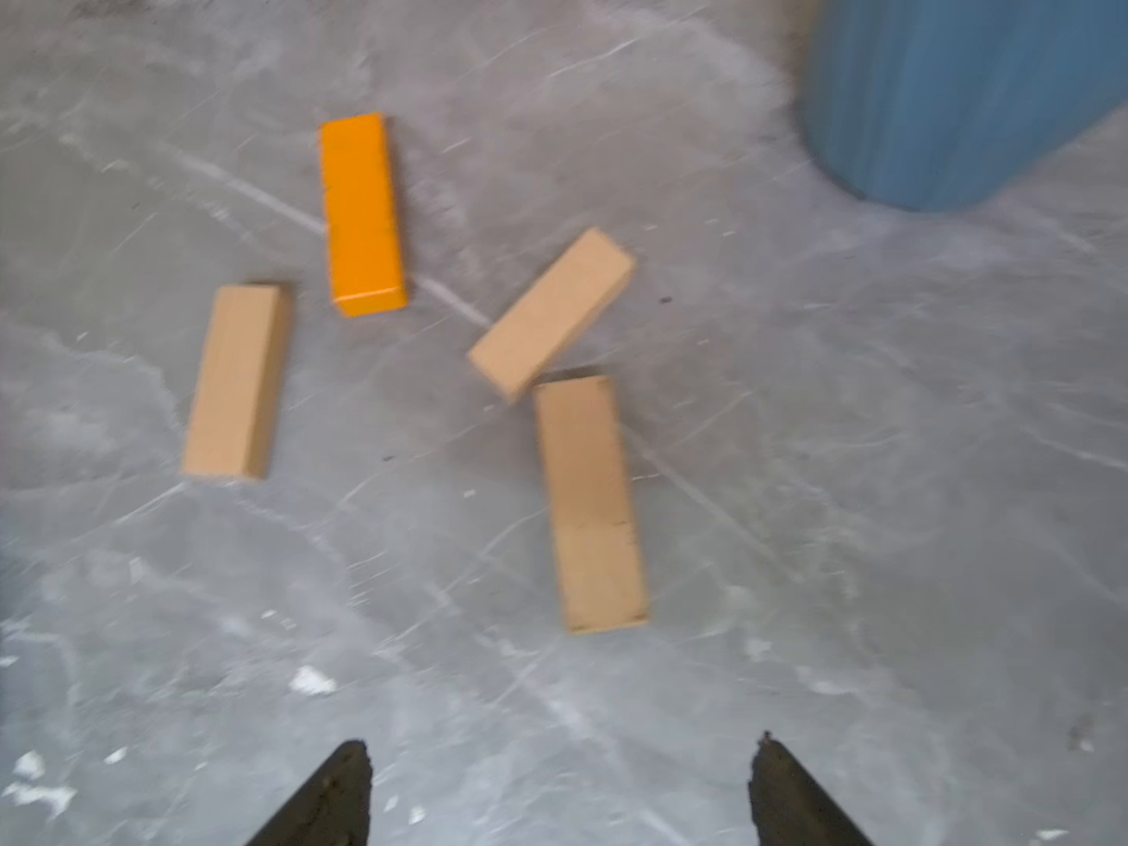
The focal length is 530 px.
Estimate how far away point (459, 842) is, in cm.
18.4
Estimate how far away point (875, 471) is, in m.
0.213
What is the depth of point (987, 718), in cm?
19.1
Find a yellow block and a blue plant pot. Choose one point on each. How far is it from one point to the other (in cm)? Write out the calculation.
Yellow block: pixel (369, 287), depth ≈ 22.1 cm
Blue plant pot: pixel (946, 89), depth ≈ 18.3 cm
Difference across the image ≈ 22.0 cm
Depth difference = 22.1 − 18.3 = 3.8 cm
Total distance = √(difference across the image² + depth difference²) = √(22.0² + 3.8²) = 22.3 cm
